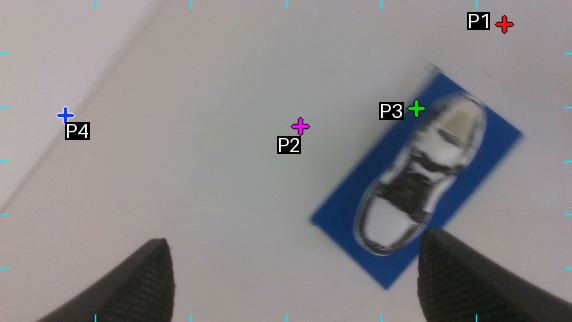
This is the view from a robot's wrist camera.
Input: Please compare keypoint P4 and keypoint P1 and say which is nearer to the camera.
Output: keypoint P1
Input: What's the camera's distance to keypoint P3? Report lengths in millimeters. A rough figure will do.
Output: about 398 mm
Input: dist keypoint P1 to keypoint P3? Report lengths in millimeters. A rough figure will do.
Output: about 116 mm
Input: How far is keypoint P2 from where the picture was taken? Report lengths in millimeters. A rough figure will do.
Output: about 422 mm
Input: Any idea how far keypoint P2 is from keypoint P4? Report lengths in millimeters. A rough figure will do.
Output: about 276 mm
